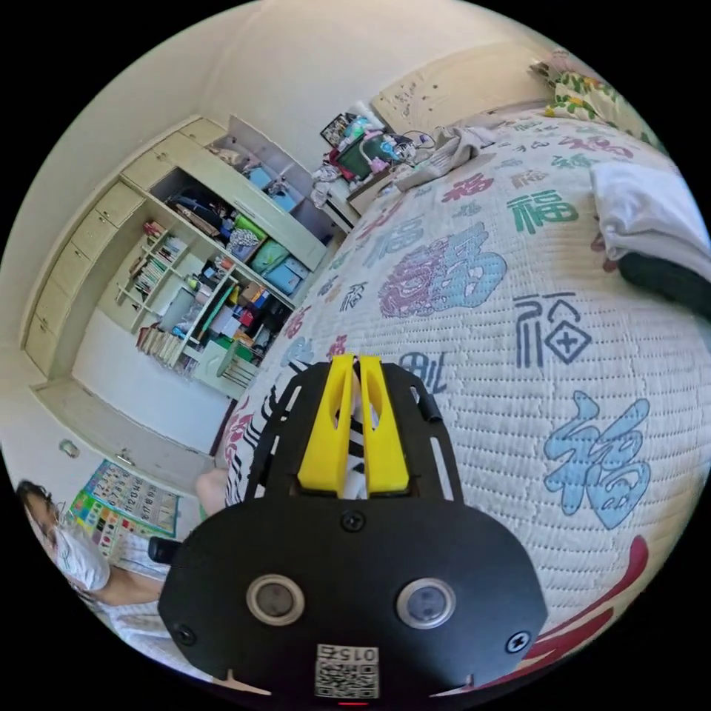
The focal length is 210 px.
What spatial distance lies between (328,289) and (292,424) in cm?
60.0

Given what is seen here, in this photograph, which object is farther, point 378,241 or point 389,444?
point 378,241

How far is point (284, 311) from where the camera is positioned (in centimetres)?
242.8

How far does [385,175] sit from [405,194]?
3.637ft

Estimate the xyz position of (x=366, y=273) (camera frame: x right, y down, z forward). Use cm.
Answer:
(2.8, -21.5, 48.5)

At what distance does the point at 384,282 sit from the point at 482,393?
0.301m

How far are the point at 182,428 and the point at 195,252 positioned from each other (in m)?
2.355

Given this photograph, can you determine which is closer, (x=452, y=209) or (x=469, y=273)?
(x=469, y=273)

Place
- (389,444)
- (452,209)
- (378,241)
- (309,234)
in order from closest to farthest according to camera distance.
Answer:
1. (389,444)
2. (452,209)
3. (378,241)
4. (309,234)

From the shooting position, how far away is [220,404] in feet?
8.320

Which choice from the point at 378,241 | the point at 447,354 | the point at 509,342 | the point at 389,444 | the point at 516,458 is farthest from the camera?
the point at 378,241

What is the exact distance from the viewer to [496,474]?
133mm

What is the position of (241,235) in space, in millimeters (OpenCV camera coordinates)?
(-1381, -1528, 2048)

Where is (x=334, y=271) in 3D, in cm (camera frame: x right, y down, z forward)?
(-7.4, -32.7, 71.4)

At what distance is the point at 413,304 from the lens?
1.003 ft

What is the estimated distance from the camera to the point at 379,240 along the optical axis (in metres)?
0.546

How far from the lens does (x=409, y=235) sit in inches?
17.61

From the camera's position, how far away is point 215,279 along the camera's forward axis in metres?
2.087

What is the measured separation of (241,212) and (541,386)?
3021mm

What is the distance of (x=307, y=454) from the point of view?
0.219 feet

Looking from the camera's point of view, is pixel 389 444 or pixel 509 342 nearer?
pixel 389 444

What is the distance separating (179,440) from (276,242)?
2963 millimetres

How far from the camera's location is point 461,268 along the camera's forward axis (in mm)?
266
